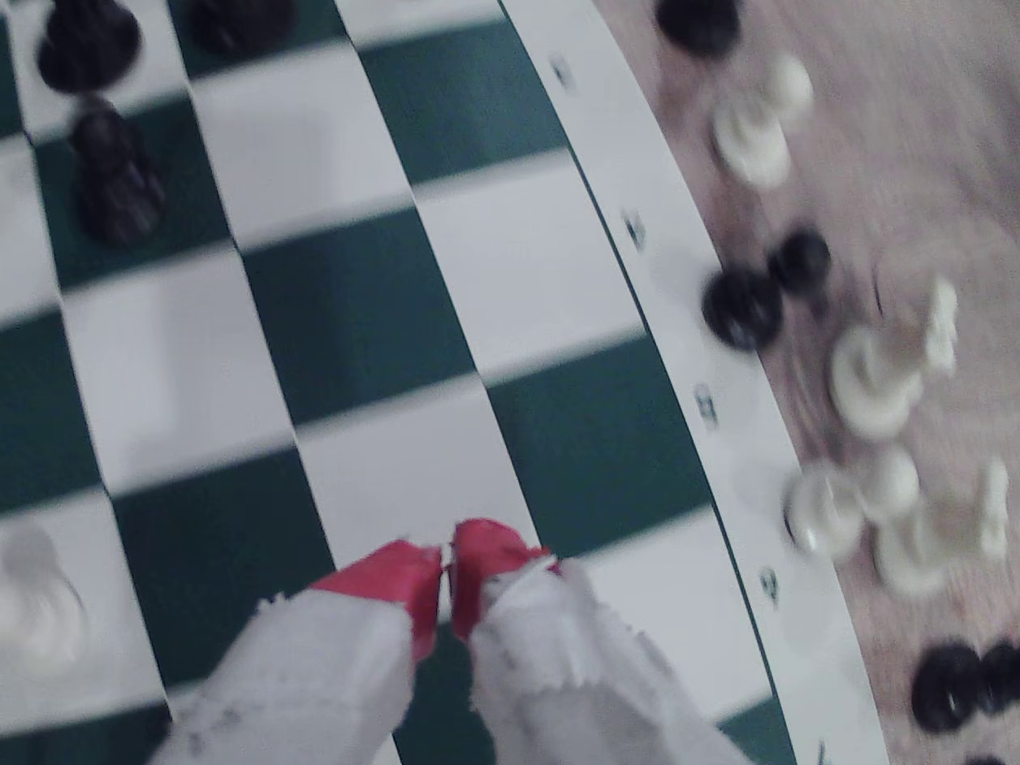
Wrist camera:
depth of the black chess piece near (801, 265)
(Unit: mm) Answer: 174
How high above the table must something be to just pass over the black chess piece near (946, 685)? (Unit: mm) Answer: 19
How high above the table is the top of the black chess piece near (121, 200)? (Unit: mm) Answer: 30
